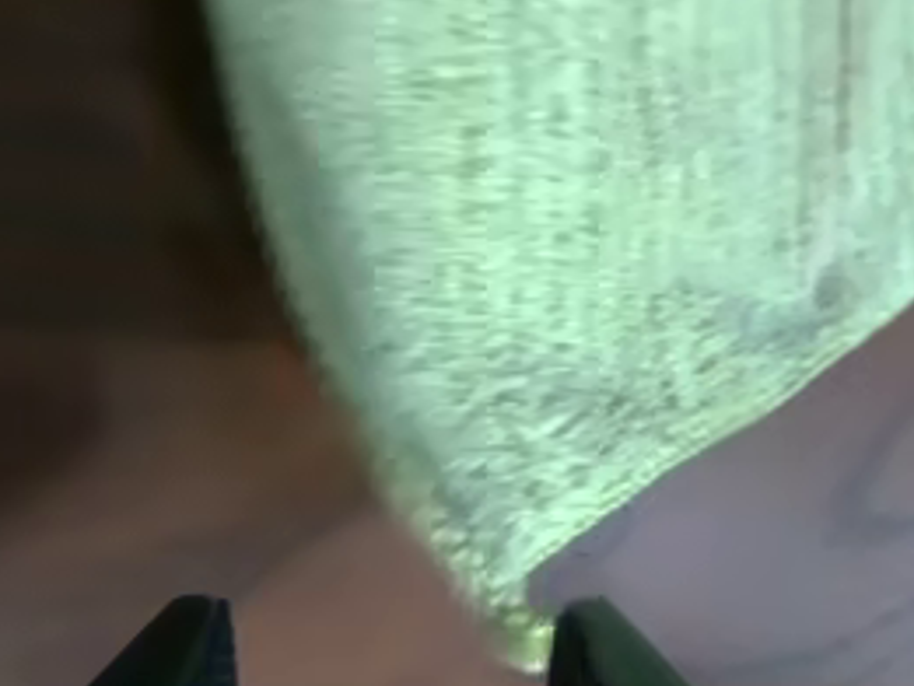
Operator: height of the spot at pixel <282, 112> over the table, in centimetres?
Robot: 0.0 cm.
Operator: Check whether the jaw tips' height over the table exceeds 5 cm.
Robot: No.
